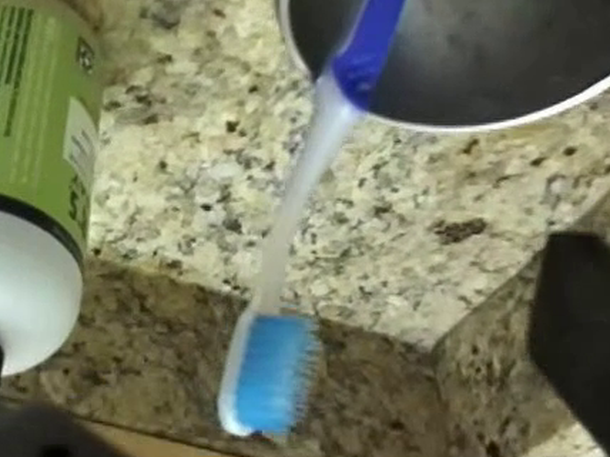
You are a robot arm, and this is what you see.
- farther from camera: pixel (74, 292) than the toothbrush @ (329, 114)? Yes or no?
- yes
